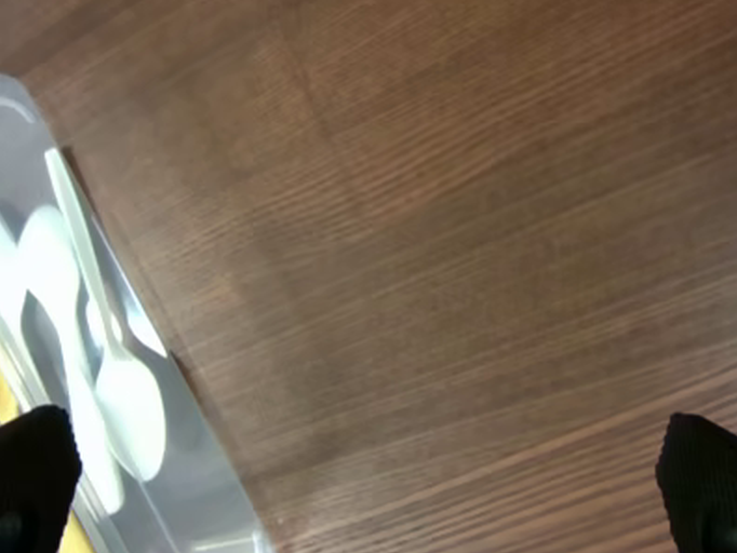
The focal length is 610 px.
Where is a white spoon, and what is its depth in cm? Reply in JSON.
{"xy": [47, 259], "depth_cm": 30.5}
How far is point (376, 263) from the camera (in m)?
0.275
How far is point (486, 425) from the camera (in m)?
0.271
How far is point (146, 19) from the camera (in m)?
0.287
